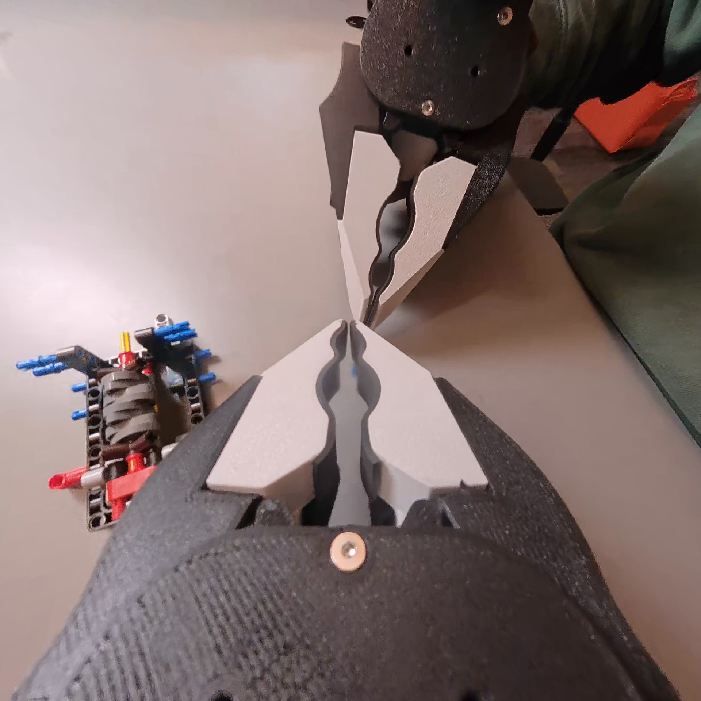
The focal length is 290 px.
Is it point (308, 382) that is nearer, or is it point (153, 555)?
point (153, 555)

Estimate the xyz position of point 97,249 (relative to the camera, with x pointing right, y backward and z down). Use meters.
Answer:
(-0.177, -0.205, -0.071)

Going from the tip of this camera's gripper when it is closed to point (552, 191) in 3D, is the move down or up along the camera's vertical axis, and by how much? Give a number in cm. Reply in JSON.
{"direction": "up", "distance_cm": 19.9}

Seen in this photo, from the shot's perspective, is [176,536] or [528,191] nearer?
[176,536]

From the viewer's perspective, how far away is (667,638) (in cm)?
14.7

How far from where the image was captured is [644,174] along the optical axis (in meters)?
0.190

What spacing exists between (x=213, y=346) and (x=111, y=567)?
14.8 cm

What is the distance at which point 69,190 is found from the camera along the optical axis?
22.4 centimetres

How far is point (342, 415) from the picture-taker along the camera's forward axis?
17.6 centimetres

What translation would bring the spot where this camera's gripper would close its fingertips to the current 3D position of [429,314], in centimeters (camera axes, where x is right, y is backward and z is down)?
(5.7, -5.9, -1.1)

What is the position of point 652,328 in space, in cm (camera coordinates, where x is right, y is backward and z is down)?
(19.0, -18.5, -1.4)

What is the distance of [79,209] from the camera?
21.8 cm

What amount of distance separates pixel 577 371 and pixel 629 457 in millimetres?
58

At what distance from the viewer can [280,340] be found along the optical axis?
7.56 inches

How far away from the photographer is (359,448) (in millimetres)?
169

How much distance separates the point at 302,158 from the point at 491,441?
0.935ft

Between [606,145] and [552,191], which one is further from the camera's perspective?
[606,145]

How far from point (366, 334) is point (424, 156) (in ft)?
0.382

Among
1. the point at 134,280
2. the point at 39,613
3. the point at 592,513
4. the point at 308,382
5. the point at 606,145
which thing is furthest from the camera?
the point at 606,145

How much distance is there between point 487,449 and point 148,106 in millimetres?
389

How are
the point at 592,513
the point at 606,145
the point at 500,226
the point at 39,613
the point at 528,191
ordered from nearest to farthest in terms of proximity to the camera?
1. the point at 39,613
2. the point at 592,513
3. the point at 500,226
4. the point at 528,191
5. the point at 606,145

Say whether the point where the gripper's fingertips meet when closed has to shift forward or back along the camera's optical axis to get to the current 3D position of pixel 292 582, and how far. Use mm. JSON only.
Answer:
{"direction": "back", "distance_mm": 106}

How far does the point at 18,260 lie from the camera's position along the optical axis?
7.70 inches

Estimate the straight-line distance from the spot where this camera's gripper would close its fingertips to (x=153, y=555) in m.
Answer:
0.118

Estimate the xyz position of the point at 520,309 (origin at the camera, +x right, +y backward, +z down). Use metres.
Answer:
(0.128, -0.221, -0.031)

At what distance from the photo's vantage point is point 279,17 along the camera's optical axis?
1.196ft

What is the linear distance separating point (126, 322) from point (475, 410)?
208mm
